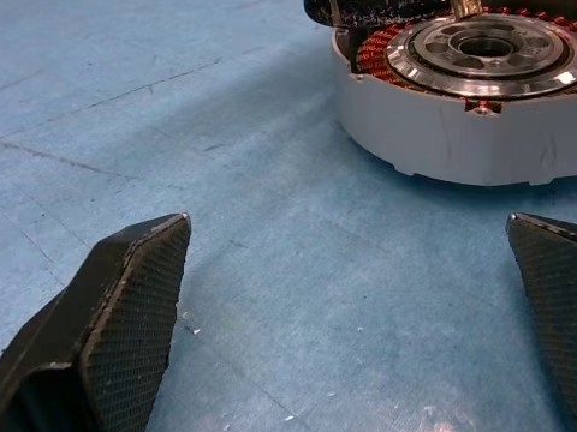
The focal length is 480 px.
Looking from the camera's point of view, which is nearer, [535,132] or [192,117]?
[535,132]

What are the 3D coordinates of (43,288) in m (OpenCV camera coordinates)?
(-0.059, 0.018, 0.117)

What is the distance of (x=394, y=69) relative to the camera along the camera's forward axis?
0.430ft

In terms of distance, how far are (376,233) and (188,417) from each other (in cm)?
6.2

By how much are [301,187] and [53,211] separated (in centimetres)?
7.1

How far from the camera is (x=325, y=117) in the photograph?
0.166 metres

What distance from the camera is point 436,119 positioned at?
113 mm

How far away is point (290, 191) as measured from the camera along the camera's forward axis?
0.137 m

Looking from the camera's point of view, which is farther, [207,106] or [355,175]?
[207,106]

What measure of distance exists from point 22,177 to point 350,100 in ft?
0.347

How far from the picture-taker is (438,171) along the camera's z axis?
0.122 metres

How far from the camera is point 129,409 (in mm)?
75

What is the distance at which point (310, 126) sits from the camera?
162 mm

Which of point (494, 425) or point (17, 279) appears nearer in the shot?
point (494, 425)

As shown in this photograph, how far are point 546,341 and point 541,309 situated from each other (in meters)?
0.010

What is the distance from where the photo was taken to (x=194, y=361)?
0.099 meters

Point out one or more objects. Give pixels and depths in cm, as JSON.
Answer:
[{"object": "housing", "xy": [489, 130], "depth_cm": 10.9}]

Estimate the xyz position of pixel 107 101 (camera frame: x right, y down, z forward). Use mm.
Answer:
(-71, -45, 184)
